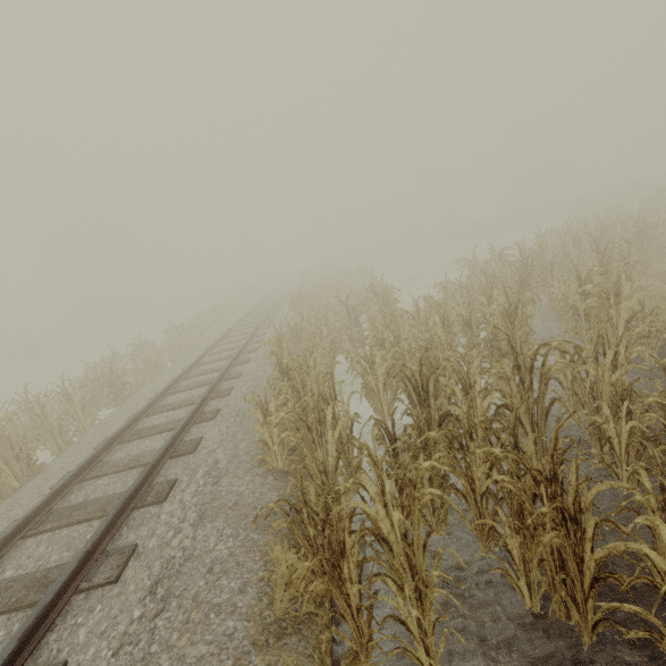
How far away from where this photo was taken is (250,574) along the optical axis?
12.1 ft

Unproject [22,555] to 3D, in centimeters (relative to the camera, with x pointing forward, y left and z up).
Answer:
(464, 392, -281)

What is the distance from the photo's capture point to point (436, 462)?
9.22 ft

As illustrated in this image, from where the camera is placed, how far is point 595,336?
13.4 ft

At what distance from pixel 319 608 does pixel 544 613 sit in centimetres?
204

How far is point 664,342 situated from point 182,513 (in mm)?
9022

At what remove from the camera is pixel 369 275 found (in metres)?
22.5

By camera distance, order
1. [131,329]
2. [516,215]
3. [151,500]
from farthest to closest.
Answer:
[131,329], [516,215], [151,500]

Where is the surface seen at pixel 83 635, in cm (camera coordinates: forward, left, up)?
(326, 222, -270)

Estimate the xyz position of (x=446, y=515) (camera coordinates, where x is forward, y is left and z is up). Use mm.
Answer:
(4151, -1314, -2112)

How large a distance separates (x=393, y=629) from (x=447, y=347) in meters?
5.24

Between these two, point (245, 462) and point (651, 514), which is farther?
point (245, 462)

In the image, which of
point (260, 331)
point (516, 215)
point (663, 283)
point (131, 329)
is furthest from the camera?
point (131, 329)

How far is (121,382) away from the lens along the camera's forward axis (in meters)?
11.8

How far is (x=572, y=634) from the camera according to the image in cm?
288

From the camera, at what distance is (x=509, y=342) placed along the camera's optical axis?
4117 millimetres

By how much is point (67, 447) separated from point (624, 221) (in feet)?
63.7

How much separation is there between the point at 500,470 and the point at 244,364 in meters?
8.56

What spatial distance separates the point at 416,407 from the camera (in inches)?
185

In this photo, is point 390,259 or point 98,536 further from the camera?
point 390,259

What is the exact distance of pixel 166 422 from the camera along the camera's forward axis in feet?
25.3
